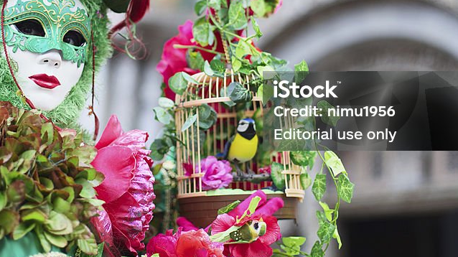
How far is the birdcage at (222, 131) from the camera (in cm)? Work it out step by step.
Edges: (203, 72), (203, 227)
Real size ≈ 33.4 cm
Apparent size = 227 - 72 = 155 px
Focal length ≈ 710 px
Depth = focal length · real size / apparent size = 710 · 33.4 / 155 = 153.0 cm
